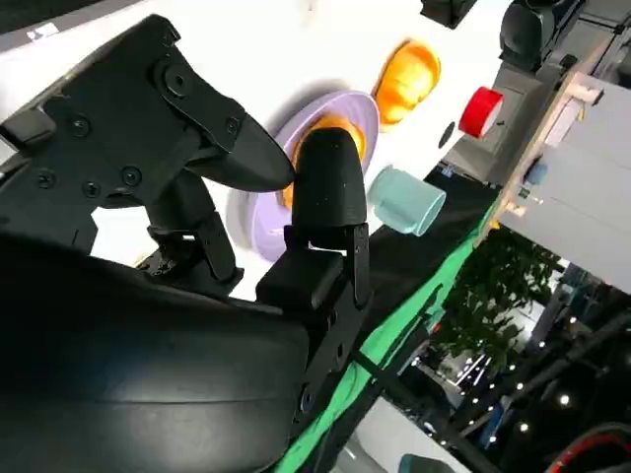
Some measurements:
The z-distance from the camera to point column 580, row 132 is 2.0 m.
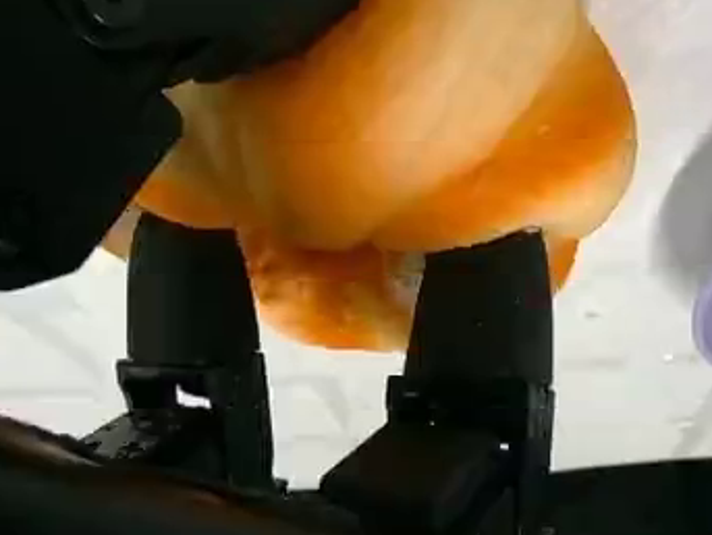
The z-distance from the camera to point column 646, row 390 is 0.3 m.
